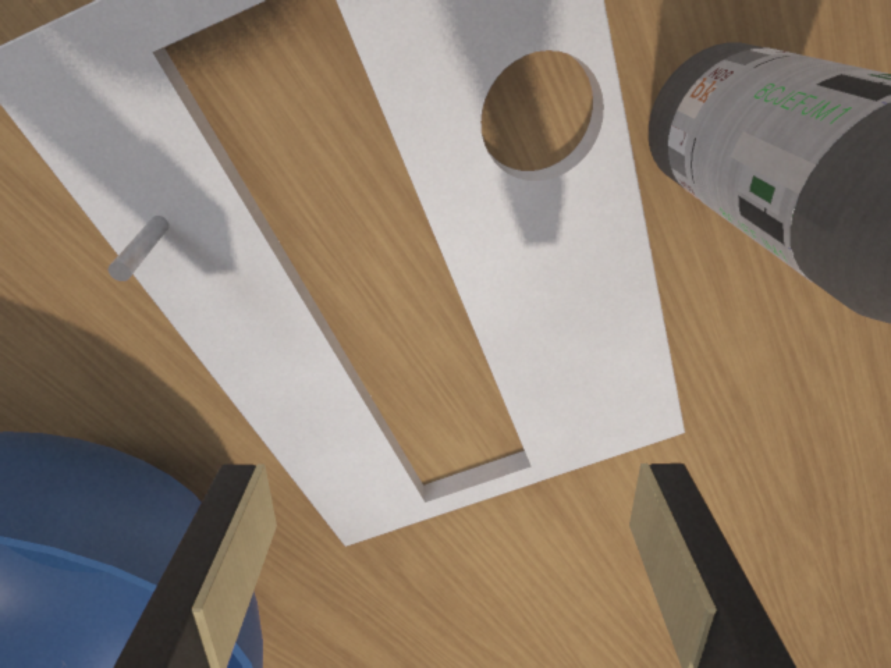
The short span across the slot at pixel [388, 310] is 4.8 cm.
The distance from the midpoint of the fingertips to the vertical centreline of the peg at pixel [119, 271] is 8.5 cm.
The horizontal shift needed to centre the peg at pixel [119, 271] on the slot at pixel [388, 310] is 7.3 cm.
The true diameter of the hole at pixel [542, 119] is 3.5 cm.
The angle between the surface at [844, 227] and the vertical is 16 deg.
